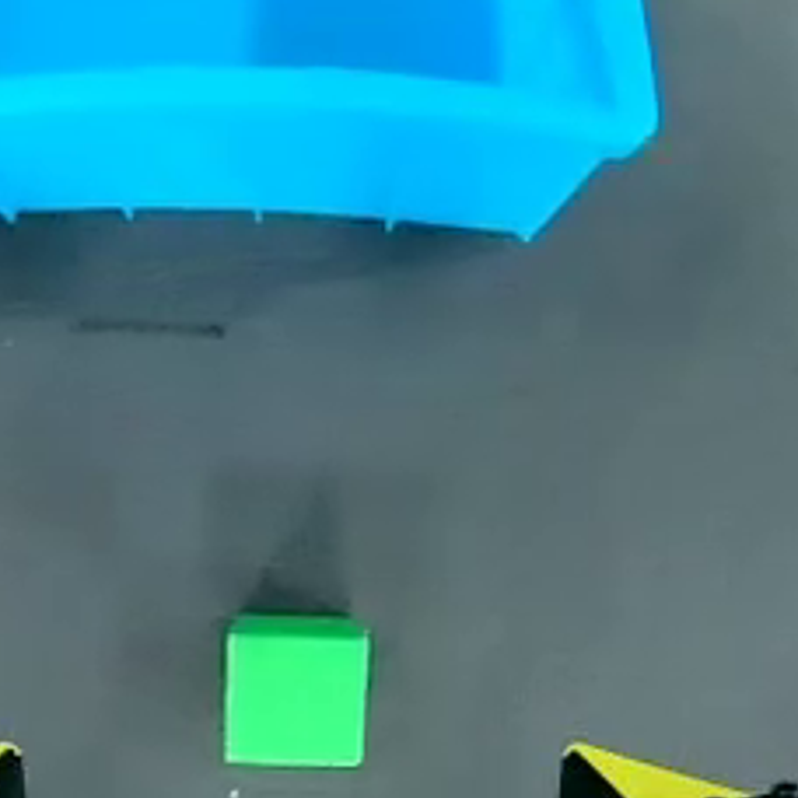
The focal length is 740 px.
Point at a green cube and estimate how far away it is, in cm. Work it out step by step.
Location: (299, 670)
Edges: (225, 689), (365, 689)
Span in the image = 365 − 225 = 140 px
Real span ≈ 2.9 cm
Depth = focal length × real span ÷ span in the image = 740 × 2.9 ÷ 140 = 15.3 cm
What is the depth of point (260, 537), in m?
0.179
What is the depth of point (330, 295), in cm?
18.1
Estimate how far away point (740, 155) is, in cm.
18.8
